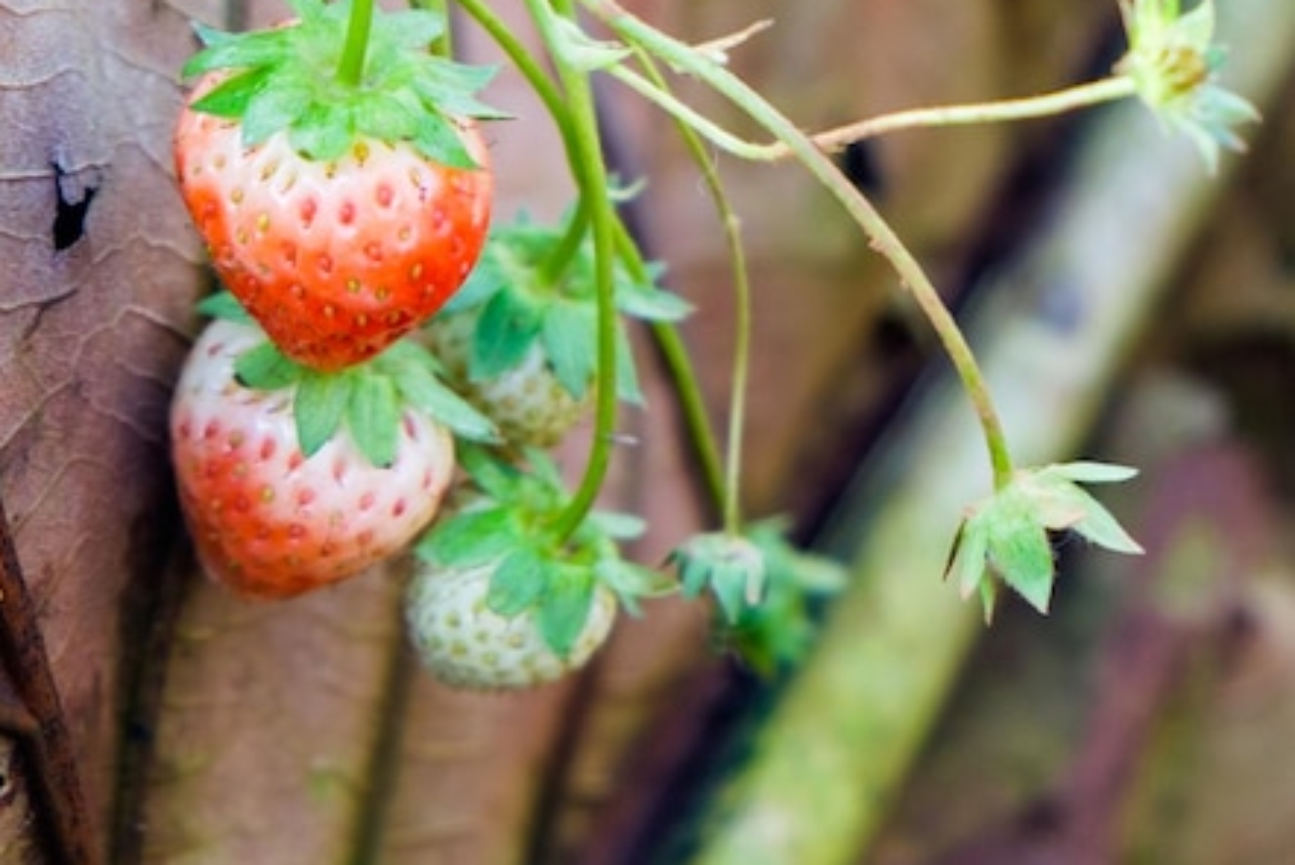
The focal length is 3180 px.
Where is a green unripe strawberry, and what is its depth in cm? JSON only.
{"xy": [540, 329], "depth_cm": 32.8}
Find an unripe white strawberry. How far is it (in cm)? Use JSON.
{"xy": [291, 479], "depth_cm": 31.5}
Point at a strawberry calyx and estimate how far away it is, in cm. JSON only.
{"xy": [335, 101], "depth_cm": 29.7}
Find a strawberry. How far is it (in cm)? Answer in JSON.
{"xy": [335, 177], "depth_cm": 29.5}
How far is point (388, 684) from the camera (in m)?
0.382
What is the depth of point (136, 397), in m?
0.331
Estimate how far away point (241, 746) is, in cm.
35.8
